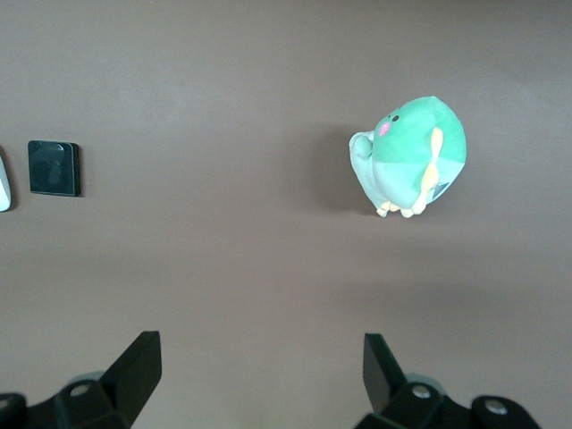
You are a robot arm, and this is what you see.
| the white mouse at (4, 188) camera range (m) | 0.554 |
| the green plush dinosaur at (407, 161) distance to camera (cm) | 37.2 |
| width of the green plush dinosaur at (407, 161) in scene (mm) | 107 |
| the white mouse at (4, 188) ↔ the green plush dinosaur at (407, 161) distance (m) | 0.615 |
